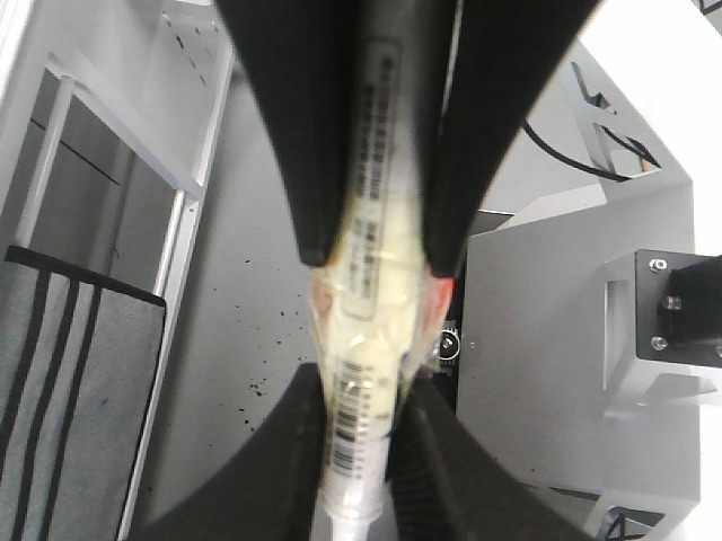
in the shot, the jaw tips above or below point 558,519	above
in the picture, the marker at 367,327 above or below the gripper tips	above
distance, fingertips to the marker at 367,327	3.1 cm
